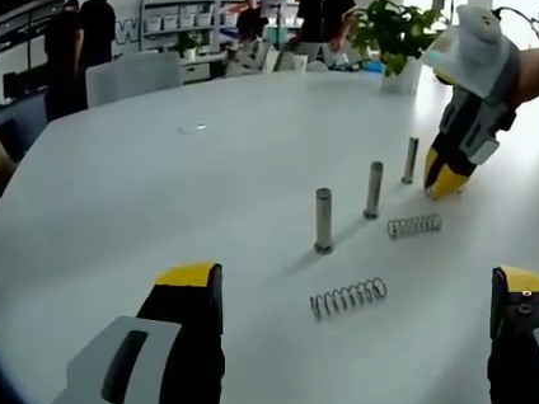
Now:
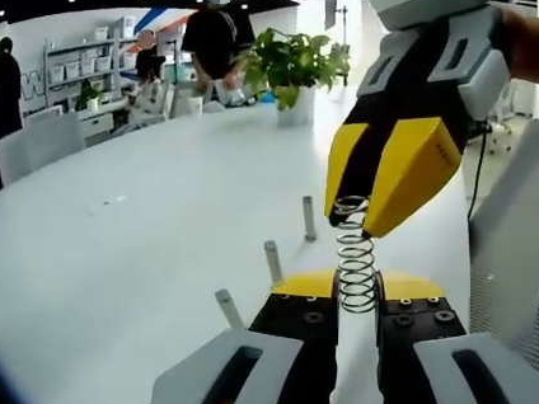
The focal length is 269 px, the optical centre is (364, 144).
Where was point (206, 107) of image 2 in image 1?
[310, 66]
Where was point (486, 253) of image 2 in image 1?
out of view
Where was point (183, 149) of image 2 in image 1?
[284, 97]
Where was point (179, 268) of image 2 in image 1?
[268, 188]
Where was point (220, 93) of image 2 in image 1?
[325, 54]
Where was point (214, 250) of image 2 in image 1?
[307, 179]
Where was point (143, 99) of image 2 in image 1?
[242, 54]
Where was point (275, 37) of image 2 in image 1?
[387, 6]
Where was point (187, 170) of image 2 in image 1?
[288, 113]
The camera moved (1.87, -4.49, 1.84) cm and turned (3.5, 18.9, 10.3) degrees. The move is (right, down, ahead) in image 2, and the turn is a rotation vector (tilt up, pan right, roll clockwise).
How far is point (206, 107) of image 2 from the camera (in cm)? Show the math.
In image 1: (310, 66)
Lens distortion: too large to triangulate
Estimated depth ≈ 114.4 cm
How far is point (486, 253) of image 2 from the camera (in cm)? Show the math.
In image 1: out of view, so can't triangulate
Estimated depth ≈ 27.3 cm
